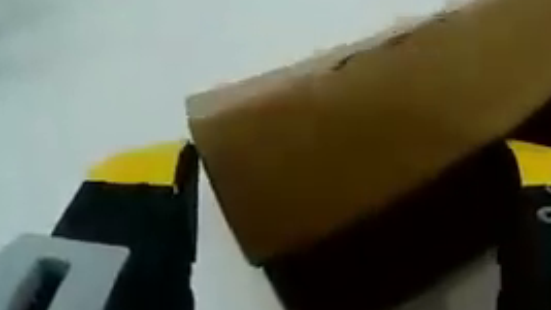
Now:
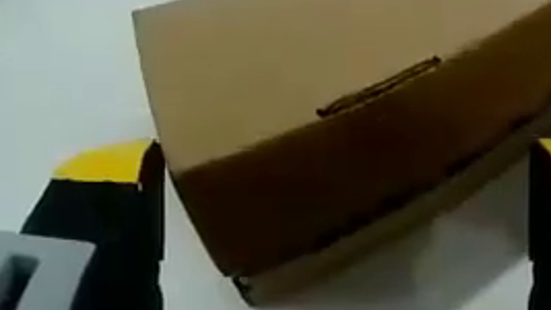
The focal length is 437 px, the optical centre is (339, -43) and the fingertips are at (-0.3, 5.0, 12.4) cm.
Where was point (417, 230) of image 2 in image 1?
[452, 272]
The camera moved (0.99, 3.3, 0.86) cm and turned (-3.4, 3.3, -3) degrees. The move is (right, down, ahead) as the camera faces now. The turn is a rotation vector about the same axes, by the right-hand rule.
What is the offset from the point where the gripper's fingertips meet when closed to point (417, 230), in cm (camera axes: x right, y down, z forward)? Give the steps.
Match in image 1: (452, 272)
Lens distortion: too large to triangulate
Depth by eye ≈ 21.6 cm
Right of the camera ≈ 4.6 cm
Down from the camera ≈ 15.9 cm
From the fingertips = (right, down, depth) - fingertips = (4.6, 15.9, 21.6) - (-0.3, 5.0, 12.4) = (4.9, 10.9, 9.2) cm
Between the fingers? no
